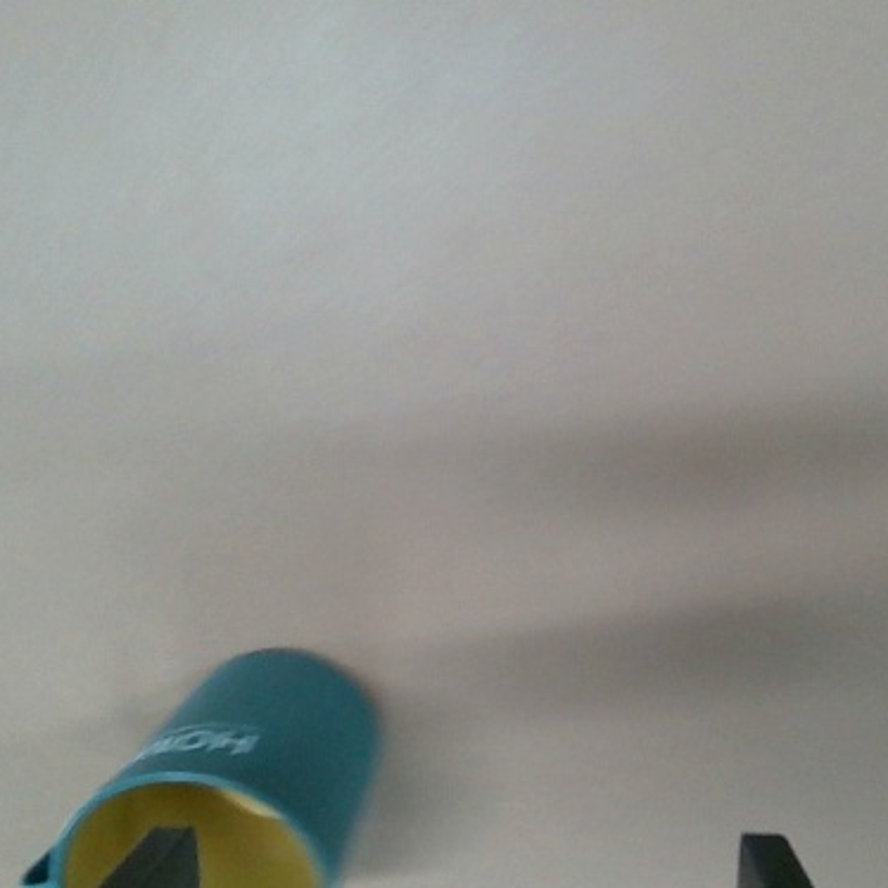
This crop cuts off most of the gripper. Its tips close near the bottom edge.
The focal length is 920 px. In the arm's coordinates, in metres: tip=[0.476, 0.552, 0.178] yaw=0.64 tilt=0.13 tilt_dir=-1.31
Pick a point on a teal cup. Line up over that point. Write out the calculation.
Teal cup: at (262, 765)
Where the gripper would land: (528, 565)
Offset right in the picture ≈ -0.077 m
Offset up in the picture ≈ -0.038 m
Picture right, in the arm's axes = (cos(yaw), sin(yaw)) = (cos(0.64), sin(0.64)) = (0.802, 0.597)
Picture up, in the arm's axes = (-sin(yaw), cos(yaw)) = (-0.597, 0.802)
Move = offset right × picture right + offset up × picture up = -0.077 × (0.802, 0.597) + (-0.038) × (-0.597, 0.802) = (-0.039, -0.076) m
Goal = tip + move = (0.476, 0.552) + (-0.039, -0.076) = (0.437, 0.476) m
Distance to move = √((-0.039)² + (-0.076)²) = 0.085 m
Already lined up (within 0.02 m)? 0.085 ≥ 0.02, so no
